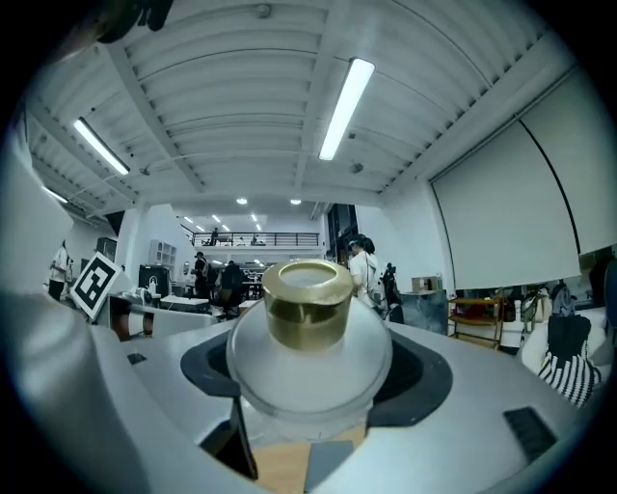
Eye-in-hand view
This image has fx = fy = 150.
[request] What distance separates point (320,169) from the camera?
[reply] About 2.397 m.
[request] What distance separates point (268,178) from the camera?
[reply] About 2.552 m.
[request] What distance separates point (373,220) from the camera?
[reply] About 3.623 m.
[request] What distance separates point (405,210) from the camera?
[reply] About 2.525 m.
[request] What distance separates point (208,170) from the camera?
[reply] About 2.067 m.
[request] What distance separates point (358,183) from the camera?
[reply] About 2.821 m.
